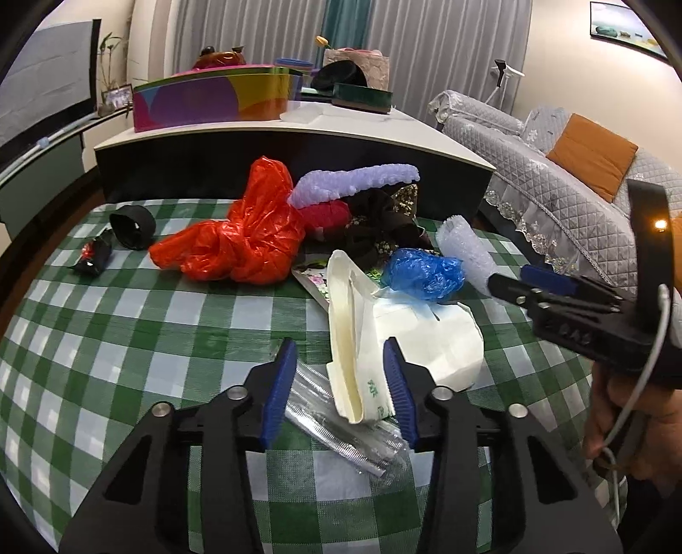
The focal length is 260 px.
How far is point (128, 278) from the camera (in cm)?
18.9
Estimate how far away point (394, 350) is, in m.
0.106
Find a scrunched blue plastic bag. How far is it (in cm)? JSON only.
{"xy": [422, 273], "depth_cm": 17.0}
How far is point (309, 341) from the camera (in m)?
0.182
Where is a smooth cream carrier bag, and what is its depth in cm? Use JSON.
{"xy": [409, 337], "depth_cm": 17.1}
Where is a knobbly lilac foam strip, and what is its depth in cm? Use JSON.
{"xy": [358, 181], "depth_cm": 17.5}
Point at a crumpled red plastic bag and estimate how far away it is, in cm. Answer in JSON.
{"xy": [239, 239], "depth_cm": 18.0}
